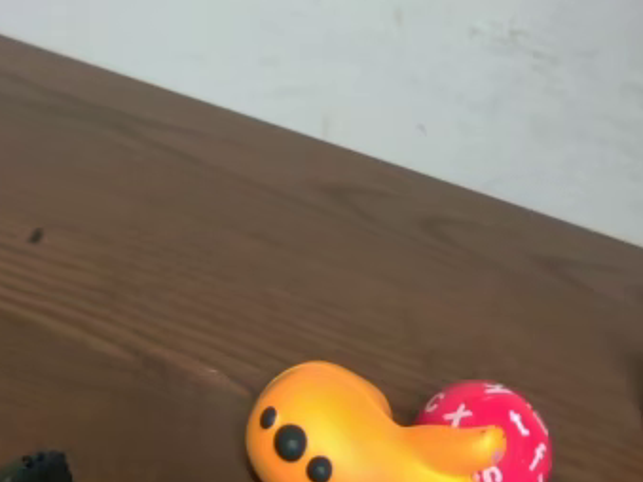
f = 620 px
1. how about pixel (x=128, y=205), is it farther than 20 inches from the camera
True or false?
false
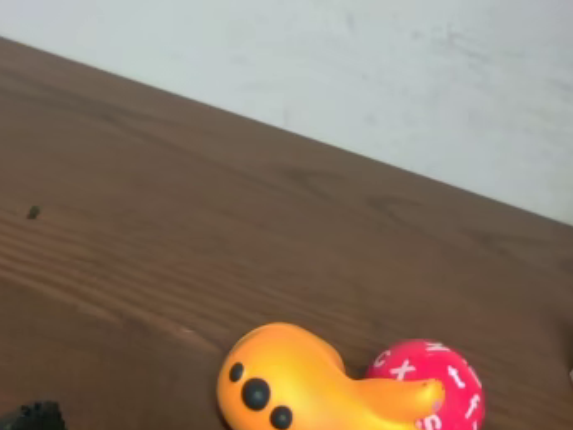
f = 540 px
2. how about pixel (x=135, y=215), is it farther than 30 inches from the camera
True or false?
false
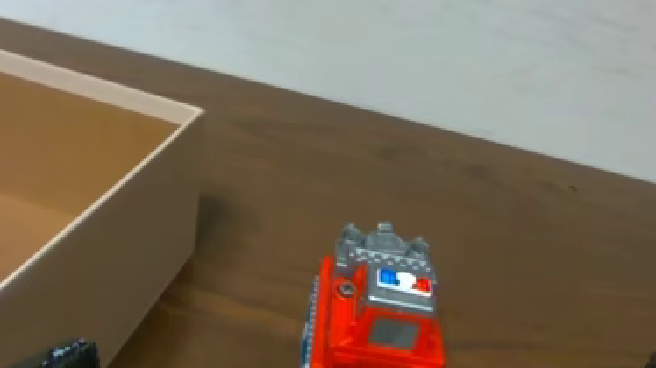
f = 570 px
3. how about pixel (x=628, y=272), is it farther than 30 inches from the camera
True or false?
false
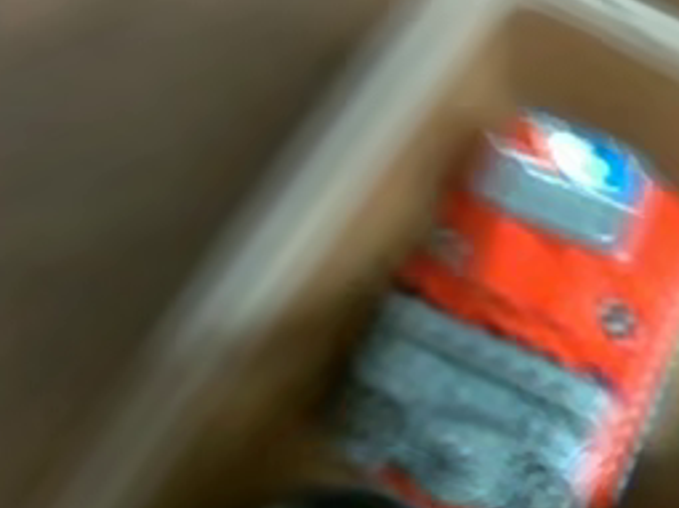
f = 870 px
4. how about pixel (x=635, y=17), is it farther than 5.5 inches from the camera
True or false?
true
